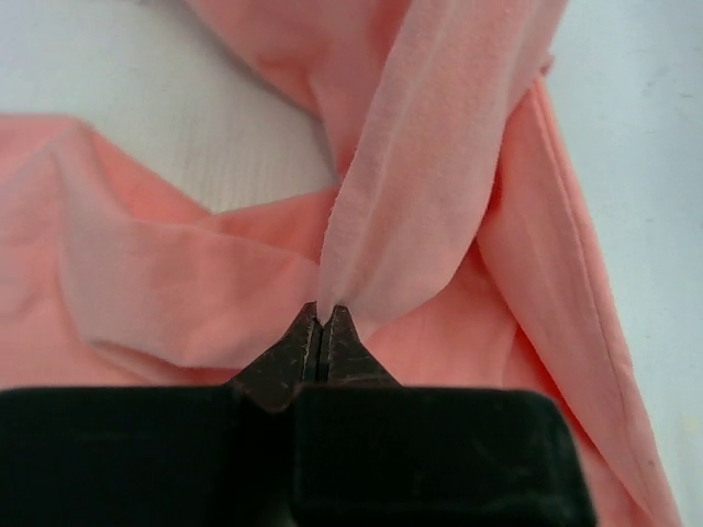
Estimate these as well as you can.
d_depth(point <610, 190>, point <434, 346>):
3 inches.
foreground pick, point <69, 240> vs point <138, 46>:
Point <69, 240>.
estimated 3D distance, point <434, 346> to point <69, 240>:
6 inches.
